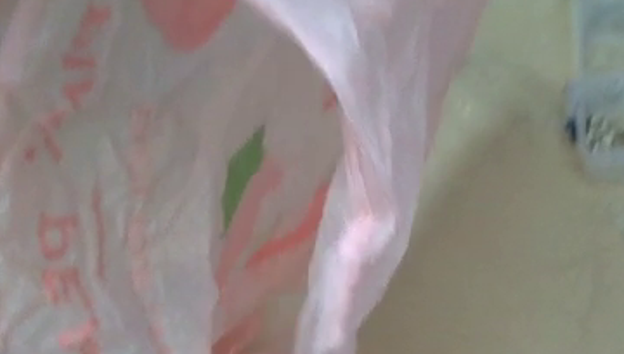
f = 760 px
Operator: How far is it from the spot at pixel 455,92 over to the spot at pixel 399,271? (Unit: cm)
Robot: 12.0
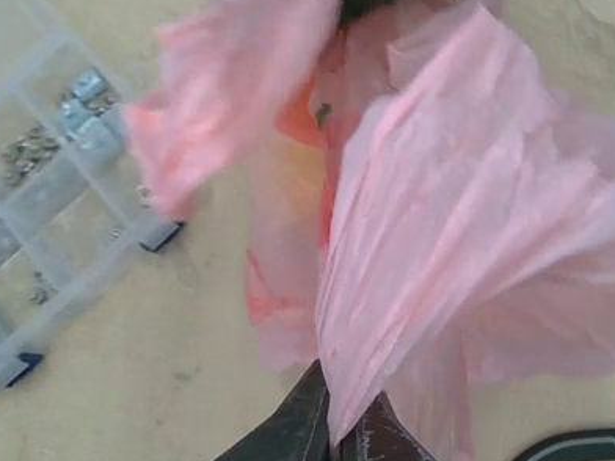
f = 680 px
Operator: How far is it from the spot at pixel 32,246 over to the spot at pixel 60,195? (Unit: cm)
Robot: 3.8
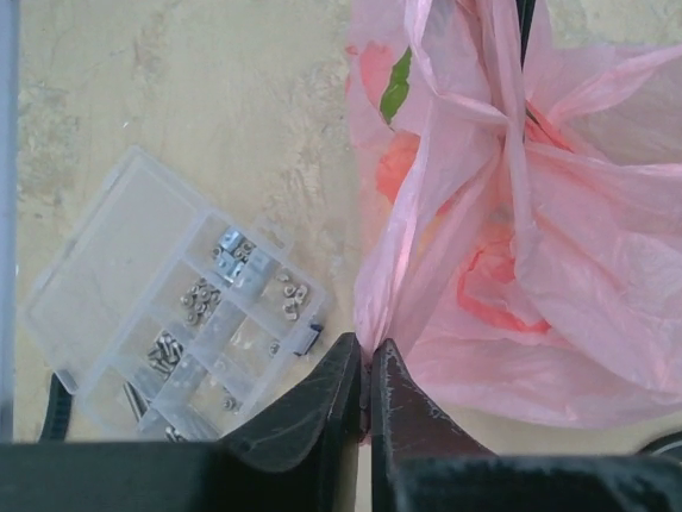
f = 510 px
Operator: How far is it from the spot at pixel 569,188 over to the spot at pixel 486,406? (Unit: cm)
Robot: 14.1
